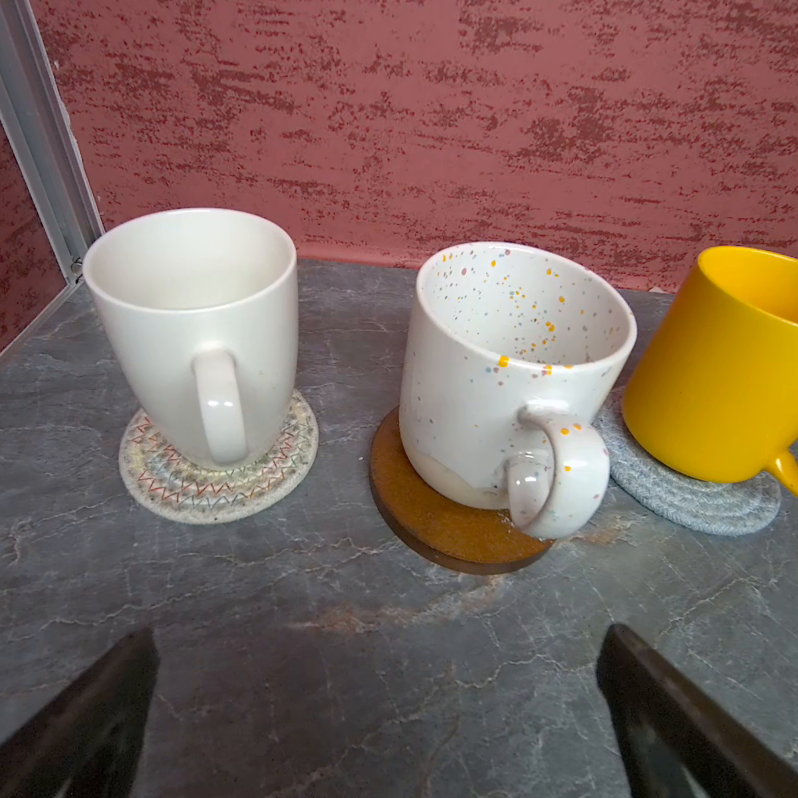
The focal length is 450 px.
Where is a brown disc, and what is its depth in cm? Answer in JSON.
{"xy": [440, 526], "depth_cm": 21.7}
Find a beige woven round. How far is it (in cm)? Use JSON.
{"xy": [219, 484], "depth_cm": 23.1}
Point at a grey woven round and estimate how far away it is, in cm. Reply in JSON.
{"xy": [696, 497], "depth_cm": 24.8}
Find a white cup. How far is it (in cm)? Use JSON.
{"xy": [199, 324], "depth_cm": 15.9}
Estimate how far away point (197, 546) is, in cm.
21.4
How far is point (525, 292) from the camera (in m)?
0.225
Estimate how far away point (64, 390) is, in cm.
27.6
